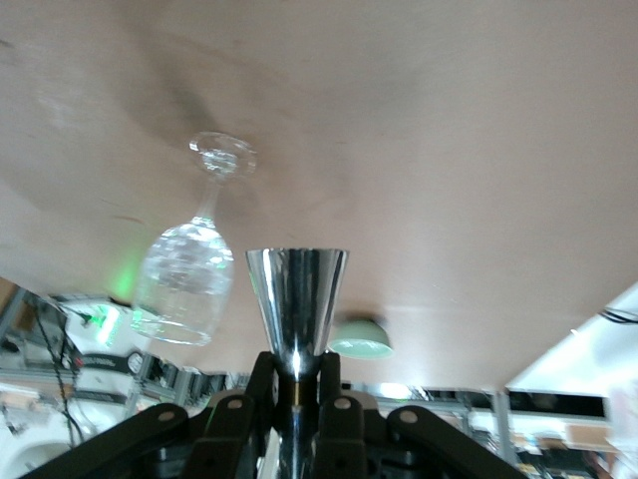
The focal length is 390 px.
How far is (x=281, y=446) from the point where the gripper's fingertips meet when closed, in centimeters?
3.0

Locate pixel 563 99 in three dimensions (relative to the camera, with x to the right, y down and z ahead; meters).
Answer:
(0.198, -0.118, 0.313)

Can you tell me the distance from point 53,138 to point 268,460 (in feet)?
1.418

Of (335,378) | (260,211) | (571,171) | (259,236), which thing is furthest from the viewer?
(259,236)

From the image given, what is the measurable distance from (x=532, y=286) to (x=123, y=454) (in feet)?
2.127

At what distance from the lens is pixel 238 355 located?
4.055 ft

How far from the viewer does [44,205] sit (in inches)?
21.06

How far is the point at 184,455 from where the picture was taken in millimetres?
107

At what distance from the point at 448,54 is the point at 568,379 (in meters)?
1.174

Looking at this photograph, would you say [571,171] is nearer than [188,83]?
No

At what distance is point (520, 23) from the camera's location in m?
0.264

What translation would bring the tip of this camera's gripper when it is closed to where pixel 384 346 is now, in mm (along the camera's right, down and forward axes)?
(138, 149, 628)

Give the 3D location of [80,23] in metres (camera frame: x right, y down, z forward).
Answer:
(-0.186, -0.170, 0.295)

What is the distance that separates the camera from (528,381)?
1182mm

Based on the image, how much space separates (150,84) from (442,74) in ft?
0.820

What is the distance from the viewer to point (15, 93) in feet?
1.190

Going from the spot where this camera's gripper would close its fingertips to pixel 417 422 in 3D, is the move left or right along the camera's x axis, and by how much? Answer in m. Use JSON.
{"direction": "right", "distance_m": 0.037}

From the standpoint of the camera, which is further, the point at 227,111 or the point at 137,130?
the point at 137,130

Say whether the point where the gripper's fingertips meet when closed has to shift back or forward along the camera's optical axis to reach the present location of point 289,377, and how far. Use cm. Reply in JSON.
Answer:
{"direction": "back", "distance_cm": 2.5}

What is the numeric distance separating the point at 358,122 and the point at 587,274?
0.444 meters

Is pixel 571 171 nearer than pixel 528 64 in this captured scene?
No

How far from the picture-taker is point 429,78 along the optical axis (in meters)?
0.308

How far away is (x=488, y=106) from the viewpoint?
12.82 inches

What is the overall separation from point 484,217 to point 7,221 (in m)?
0.688

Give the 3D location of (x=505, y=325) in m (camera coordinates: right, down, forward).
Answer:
(0.373, 0.166, 0.780)

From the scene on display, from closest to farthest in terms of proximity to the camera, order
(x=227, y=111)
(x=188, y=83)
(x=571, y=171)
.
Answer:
1. (x=188, y=83)
2. (x=227, y=111)
3. (x=571, y=171)

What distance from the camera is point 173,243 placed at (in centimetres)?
33.2
